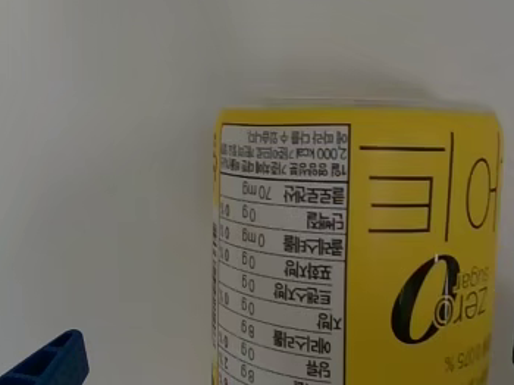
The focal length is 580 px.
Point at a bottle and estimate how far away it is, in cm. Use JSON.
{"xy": [350, 366], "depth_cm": 10.6}
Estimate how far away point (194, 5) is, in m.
0.162
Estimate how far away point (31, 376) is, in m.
0.119
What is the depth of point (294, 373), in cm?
10.9
